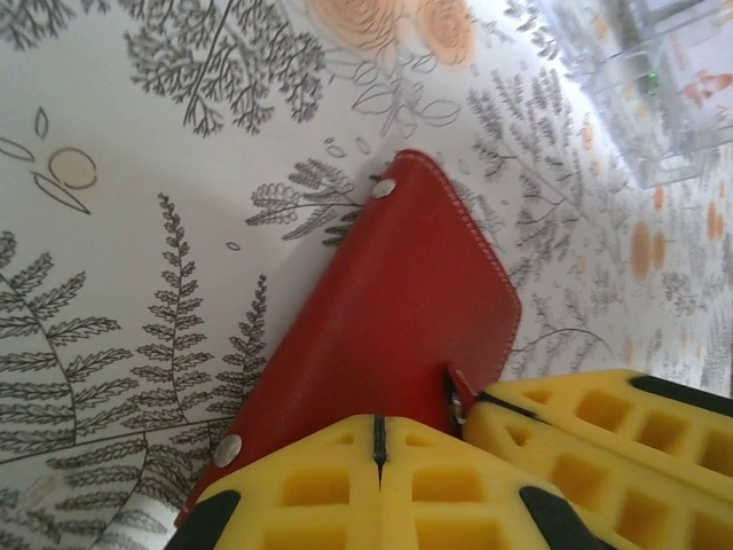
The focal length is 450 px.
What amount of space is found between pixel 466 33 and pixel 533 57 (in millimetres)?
49

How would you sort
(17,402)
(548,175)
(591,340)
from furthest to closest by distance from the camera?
1. (591,340)
2. (548,175)
3. (17,402)

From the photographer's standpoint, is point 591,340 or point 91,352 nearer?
point 91,352

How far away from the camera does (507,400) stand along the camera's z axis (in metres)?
0.11

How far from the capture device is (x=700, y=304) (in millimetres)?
413

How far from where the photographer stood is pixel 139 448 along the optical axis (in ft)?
0.29

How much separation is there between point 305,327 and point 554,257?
0.15 metres

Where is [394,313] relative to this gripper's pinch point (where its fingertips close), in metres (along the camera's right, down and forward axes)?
(0.005, -0.024, 0.024)

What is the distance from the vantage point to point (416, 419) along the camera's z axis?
0.407ft

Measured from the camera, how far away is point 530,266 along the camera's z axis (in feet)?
0.64

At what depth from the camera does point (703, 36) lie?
22.4 centimetres

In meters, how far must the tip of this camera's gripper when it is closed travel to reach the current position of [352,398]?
0.02

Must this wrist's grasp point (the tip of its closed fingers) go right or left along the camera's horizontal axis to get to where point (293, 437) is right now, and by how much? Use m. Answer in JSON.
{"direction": "left", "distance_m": 0.018}

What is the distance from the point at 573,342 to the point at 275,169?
0.18 meters

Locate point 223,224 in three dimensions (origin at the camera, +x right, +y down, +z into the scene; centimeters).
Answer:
(-3.3, -1.2, 10.0)

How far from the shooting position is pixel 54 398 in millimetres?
79

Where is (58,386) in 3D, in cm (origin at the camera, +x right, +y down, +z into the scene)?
(-5.6, 2.0, 8.0)

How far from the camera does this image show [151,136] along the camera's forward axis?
0.293 ft

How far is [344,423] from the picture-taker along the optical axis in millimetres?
86

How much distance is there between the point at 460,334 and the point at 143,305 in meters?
0.09

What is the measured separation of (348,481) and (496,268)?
10.2 centimetres

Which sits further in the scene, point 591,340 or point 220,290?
point 591,340

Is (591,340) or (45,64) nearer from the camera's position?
(45,64)

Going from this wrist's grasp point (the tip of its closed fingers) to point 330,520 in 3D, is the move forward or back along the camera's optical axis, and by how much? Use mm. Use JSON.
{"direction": "back", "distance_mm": 36}

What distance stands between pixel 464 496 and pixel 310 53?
0.11 metres

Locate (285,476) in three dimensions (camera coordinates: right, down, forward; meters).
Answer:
(-0.013, 0.031, 0.069)

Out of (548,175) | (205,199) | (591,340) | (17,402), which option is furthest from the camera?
(591,340)
